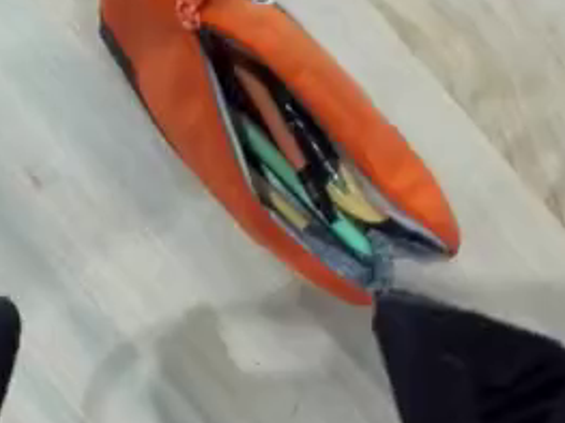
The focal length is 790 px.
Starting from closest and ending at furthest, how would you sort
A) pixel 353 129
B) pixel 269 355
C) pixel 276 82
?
1. pixel 353 129
2. pixel 276 82
3. pixel 269 355

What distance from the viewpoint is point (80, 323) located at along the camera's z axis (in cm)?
45.0

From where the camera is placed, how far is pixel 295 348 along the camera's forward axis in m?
0.45

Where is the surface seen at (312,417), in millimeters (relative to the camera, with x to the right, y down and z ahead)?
(17, 119, 450)

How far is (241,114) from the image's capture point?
0.40 meters

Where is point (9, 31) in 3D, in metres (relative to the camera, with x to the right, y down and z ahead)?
(-0.161, -0.107, 0.454)

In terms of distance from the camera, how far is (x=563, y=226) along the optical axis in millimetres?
455

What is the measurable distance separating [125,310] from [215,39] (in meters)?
0.17

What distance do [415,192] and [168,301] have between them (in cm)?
16.2

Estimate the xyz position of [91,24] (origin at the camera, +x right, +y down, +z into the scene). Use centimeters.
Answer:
(-11.2, -10.9, 45.5)

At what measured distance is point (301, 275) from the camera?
453 millimetres

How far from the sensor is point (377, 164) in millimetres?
364

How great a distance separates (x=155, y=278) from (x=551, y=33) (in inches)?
10.17

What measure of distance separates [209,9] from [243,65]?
0.116ft

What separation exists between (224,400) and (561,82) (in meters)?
0.26

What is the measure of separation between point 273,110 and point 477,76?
0.12 metres

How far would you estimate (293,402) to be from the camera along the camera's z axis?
45.0 cm

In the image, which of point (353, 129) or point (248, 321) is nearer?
point (353, 129)

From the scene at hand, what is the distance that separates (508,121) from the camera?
17.96 inches

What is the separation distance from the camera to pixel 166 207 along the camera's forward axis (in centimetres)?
45.3

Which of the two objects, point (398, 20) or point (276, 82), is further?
point (398, 20)

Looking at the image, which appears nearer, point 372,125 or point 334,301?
point 372,125

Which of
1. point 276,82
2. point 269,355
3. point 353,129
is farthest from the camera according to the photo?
point 269,355
